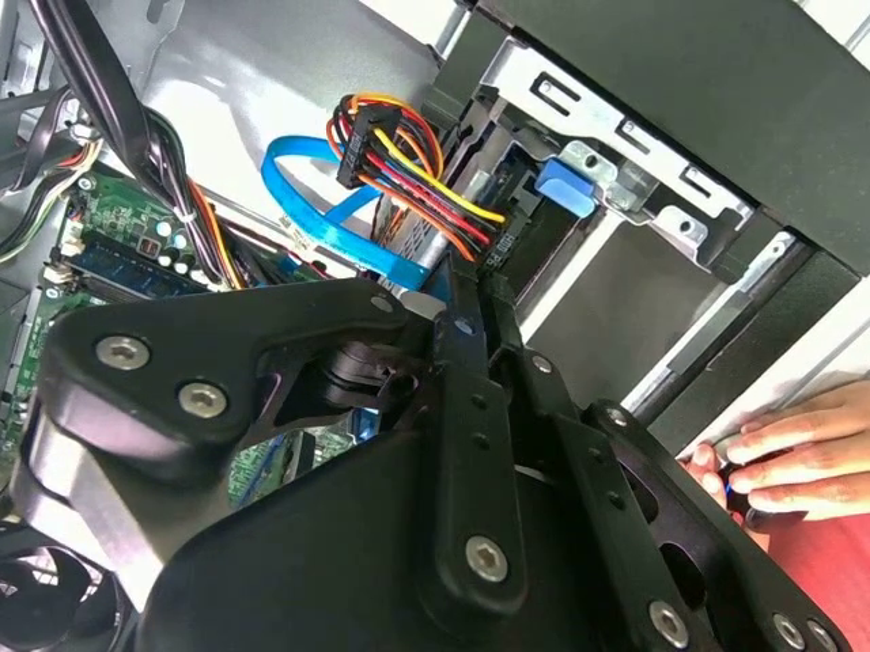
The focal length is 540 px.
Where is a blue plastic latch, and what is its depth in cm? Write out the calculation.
Location: (560, 184)
Edges: (541, 171), (595, 205)
Span in the image = sqrt((595 - 541)^2 + (205 - 171)^2) = 64 px
Physical span: about 1.7 cm
Depth = focal length * physical span / span in the image = 540 * 1.7 / 64 = 14.3 cm
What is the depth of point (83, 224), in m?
0.288
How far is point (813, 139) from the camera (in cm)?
13.0
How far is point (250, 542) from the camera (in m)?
0.062
